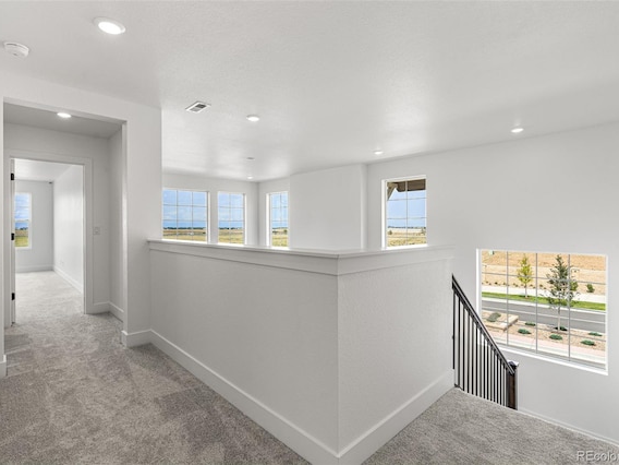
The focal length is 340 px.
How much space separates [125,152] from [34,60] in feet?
3.43

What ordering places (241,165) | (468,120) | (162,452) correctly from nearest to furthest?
(162,452)
(468,120)
(241,165)

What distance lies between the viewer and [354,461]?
1836 mm

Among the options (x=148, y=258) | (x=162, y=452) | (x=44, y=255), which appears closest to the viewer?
(x=162, y=452)

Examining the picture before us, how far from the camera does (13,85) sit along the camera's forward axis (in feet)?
9.09

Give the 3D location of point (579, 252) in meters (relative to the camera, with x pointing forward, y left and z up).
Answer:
(4.64, -3.59, -0.27)

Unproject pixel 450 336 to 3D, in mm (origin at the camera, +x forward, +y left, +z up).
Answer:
(2895, -1186, -877)

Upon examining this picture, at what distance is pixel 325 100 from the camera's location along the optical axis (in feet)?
11.6

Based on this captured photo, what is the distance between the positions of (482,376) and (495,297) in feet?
6.55

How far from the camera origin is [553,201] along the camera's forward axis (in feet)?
15.9

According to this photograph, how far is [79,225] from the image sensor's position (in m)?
6.32

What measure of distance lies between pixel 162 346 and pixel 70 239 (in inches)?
214

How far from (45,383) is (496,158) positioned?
614cm

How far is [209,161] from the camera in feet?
22.2

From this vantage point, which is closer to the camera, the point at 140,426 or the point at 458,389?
the point at 140,426

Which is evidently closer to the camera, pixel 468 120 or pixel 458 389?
pixel 458 389

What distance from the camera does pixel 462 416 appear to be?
7.86ft

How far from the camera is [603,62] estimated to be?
9.00ft

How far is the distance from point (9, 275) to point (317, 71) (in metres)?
4.53

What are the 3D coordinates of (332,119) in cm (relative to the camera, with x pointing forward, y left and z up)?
(417, -28, 139)

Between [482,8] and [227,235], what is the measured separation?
853cm

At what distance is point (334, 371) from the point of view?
1.77m

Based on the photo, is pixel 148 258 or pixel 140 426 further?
pixel 148 258
